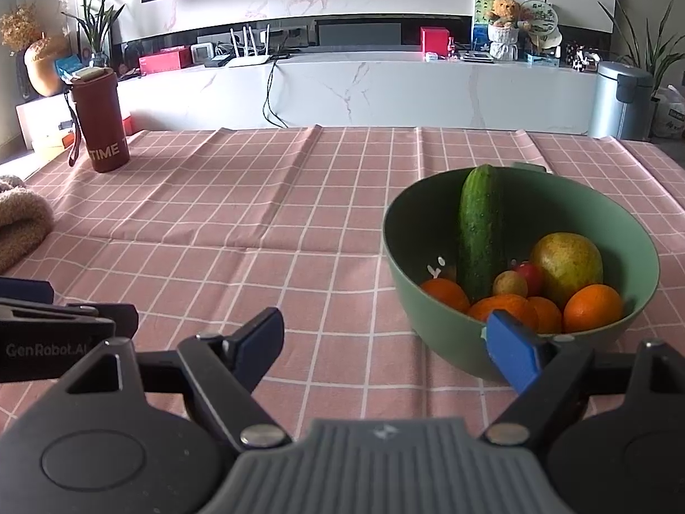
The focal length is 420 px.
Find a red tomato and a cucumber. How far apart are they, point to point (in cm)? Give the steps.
Red tomato: pixel (533, 277), depth: about 27.7 cm
Cucumber: pixel (481, 236), depth: about 29.8 cm
Offset across the image: about 4.4 cm
Depth offset = 29.8 - 27.7 = 2.1 cm
Total distance = sqrt(offset across the image^2 + depth offset^2) = sqrt(4.4^2 + 2.1^2) = 4.9 cm
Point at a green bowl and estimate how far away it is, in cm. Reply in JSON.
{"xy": [542, 204], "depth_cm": 34.8}
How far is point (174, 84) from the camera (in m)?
1.745
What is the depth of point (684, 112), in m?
1.768
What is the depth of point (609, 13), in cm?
172.1
